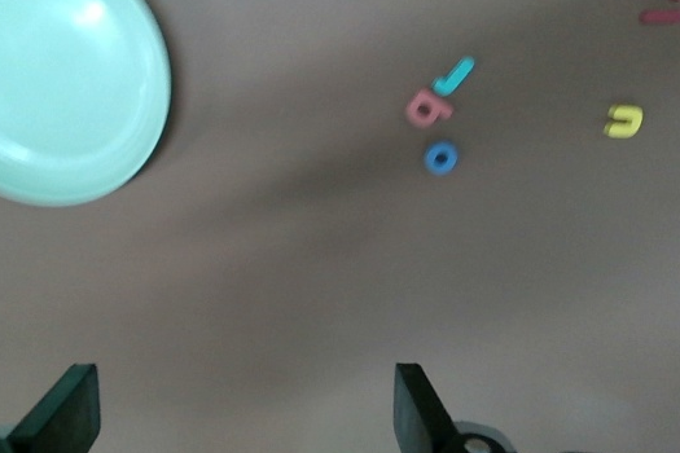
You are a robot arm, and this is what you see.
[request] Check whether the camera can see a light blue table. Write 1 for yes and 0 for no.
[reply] 0
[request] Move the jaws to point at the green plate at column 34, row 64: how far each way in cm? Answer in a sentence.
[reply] Translate 17.7 centimeters to the left and 13.6 centimeters up.
